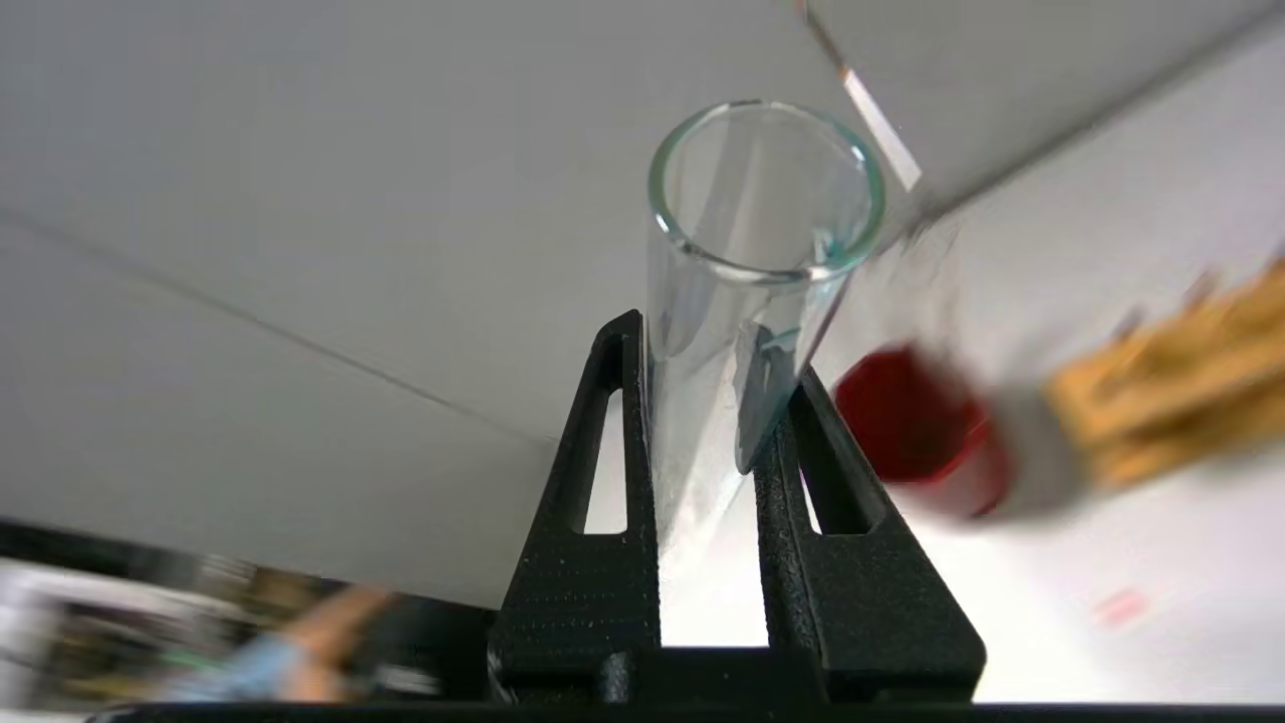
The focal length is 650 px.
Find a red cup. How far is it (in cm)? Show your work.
Location: (917, 418)
Endpoints: (876, 352), (977, 515)
Size in pixels = sqrt((977 - 876)^2 + (515 - 352)^2) = 192 px
Physical size: about 10.7 cm
Distance from the camera = focal length * physical size / size in pixels = 650 * 10.7 / 192 = 36.2 cm
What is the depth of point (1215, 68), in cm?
39.0
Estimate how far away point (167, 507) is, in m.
0.66
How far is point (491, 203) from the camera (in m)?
0.42
